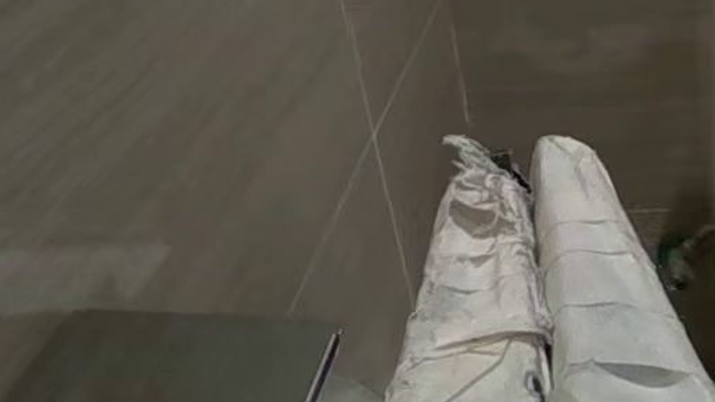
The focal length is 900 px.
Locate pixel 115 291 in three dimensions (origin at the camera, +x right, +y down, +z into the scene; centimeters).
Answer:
(-9.7, 3.7, 37.6)

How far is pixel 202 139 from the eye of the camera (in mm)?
455

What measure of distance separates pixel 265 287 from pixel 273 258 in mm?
22

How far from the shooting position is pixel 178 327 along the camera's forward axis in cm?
33.4

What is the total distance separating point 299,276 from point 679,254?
688mm

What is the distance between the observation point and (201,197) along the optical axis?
1.471 ft

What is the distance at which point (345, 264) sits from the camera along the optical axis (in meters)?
0.650

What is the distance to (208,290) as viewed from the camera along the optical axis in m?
0.453

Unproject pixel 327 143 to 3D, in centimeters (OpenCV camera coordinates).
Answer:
(-1.9, -3.9, 62.9)

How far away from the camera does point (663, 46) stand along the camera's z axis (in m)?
0.990

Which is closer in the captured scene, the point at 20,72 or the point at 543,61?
the point at 20,72

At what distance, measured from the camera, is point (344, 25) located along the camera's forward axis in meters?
0.673

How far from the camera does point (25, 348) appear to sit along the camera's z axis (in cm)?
32.0

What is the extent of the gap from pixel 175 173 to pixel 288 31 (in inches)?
6.99

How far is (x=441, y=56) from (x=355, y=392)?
1.519 feet

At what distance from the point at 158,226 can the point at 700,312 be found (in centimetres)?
91.4

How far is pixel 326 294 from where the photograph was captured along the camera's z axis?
2.001 feet

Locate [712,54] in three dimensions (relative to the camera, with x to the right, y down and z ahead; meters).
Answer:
(0.295, -0.121, 0.730)

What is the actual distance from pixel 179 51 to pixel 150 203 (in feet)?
0.255
